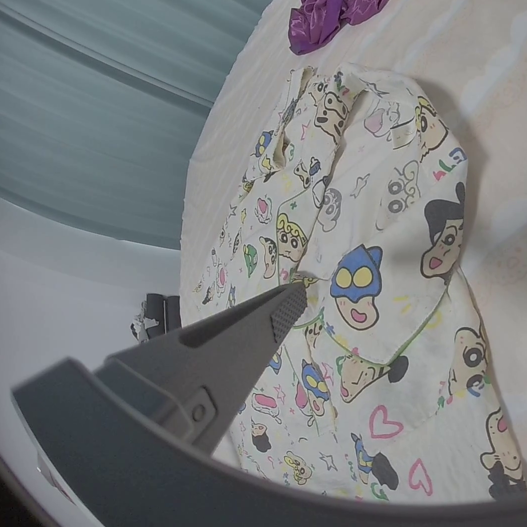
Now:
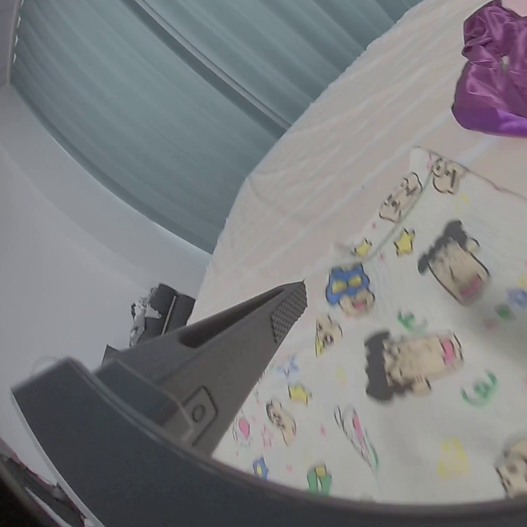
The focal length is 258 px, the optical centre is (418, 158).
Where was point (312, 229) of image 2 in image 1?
[238, 146]
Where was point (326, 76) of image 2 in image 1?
[230, 49]
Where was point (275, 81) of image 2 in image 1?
[190, 66]
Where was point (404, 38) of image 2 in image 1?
[282, 2]
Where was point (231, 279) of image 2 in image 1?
[199, 222]
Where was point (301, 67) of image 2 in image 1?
[210, 47]
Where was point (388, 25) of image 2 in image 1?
out of view
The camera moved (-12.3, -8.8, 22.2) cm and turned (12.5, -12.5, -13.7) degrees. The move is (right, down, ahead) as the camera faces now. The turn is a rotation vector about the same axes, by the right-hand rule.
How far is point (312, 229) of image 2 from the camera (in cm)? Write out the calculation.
Same point in image 1: (238, 146)
Lens distortion: too large to triangulate
Depth by eye ≈ 33.4 cm
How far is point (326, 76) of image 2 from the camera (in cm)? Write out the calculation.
Same point in image 1: (230, 49)
Lens distortion: too large to triangulate
Depth by eye ≈ 126.5 cm
